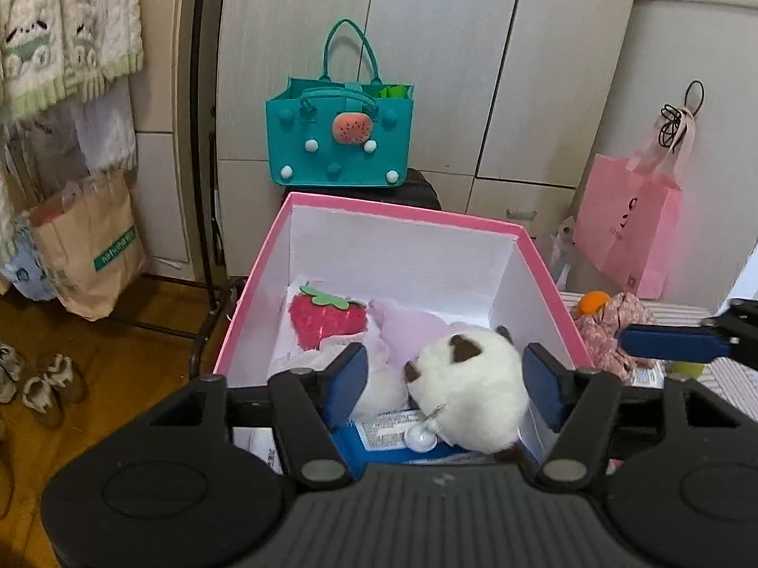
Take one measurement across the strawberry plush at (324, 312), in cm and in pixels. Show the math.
Real size ≈ 5.5 cm
Endpoints: (291, 323), (355, 302)
Size in the image = sqrt((355 - 291)^2 + (323 - 302)^2) = 67 px
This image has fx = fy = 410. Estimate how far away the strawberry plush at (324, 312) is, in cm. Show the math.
Depth = focal length * real size / size in the image = 410 * 5.5 / 67 = 33.7 cm
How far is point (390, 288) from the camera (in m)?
0.380
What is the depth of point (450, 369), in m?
0.245
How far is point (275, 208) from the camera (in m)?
1.055
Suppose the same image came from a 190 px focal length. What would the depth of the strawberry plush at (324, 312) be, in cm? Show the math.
Depth = focal length * real size / size in the image = 190 * 5.5 / 67 = 15.6 cm
